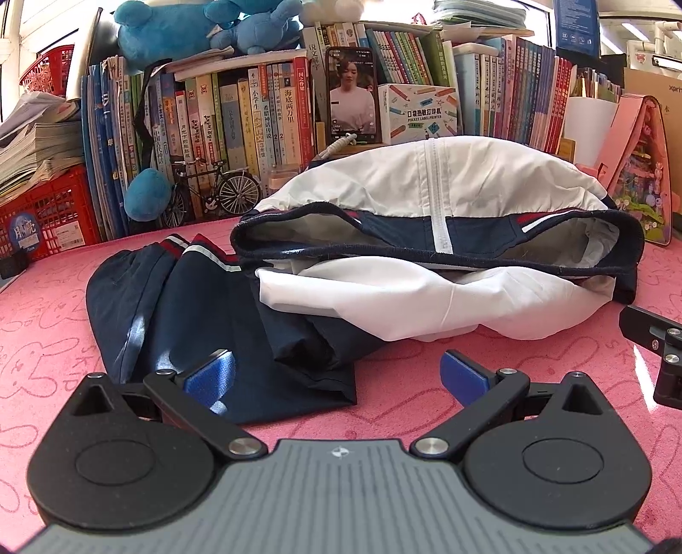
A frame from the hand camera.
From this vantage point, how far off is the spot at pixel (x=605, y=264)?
It's 8.1 in away.
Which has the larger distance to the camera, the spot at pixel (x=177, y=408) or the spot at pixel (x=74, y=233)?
The spot at pixel (x=74, y=233), by depth.
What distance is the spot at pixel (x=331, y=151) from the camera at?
Looks like 16.4 in.
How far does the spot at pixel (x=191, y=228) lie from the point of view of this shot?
Its depth is about 16.3 in.
